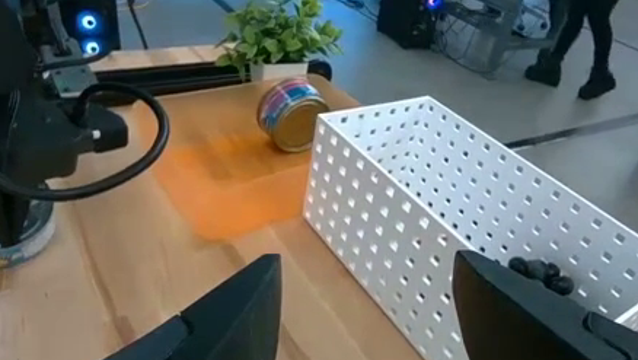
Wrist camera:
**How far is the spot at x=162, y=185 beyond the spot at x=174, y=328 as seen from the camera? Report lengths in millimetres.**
Approximately 444 millimeters.

